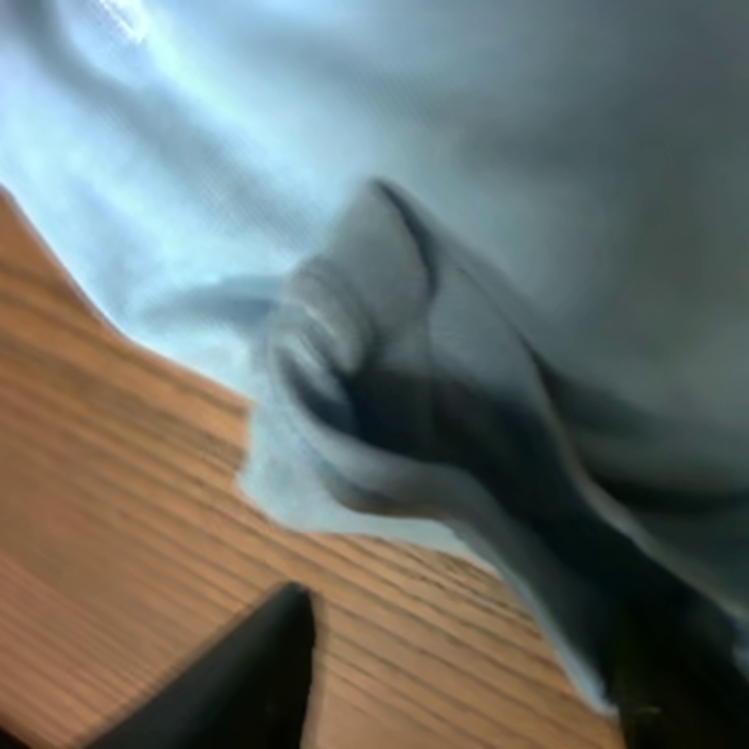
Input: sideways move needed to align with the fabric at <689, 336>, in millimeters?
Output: In the left-right direction, the fabric at <689, 336> is displaced from the claw by 37mm to the right.
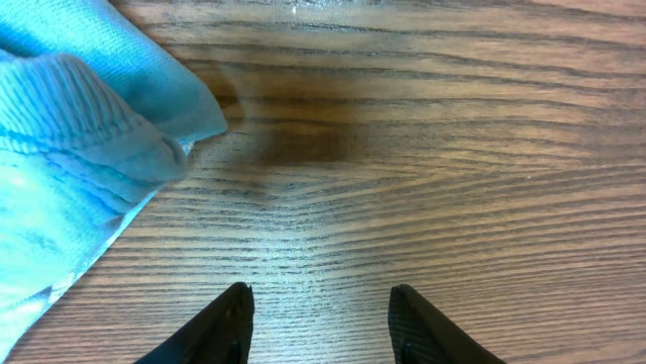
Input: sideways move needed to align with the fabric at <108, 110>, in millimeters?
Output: In the left-right direction, the fabric at <108, 110> is displaced from the claw by 51mm to the left.
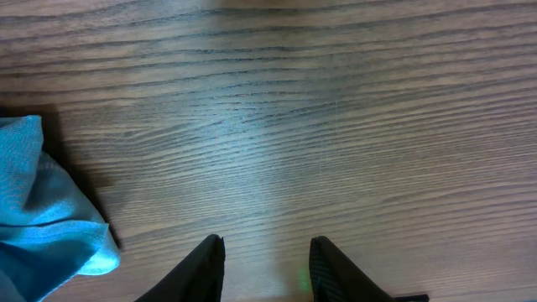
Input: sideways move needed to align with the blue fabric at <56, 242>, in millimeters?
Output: In the left-right direction, the blue fabric at <56, 242> is displaced from the claw by 141mm to the left.
